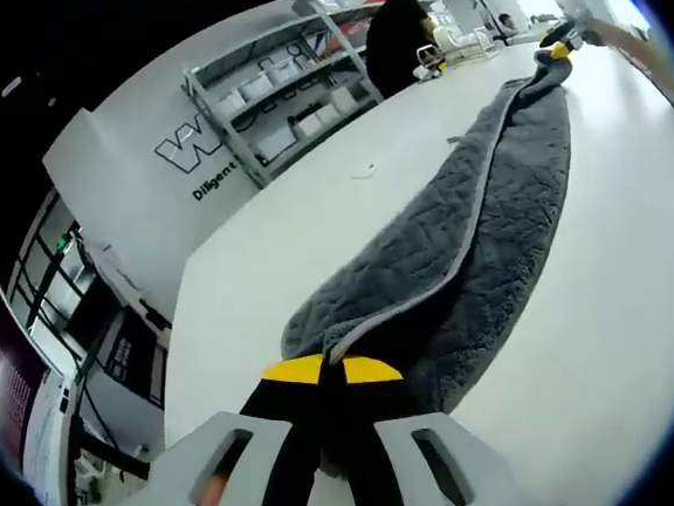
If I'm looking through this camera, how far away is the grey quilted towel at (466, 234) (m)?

0.168 meters

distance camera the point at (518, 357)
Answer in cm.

9.9 centimeters

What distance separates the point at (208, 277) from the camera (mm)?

493 millimeters

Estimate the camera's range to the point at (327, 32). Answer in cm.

224.0 centimeters

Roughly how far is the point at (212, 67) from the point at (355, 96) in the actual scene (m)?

1.603 meters

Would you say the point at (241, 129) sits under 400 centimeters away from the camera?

Yep

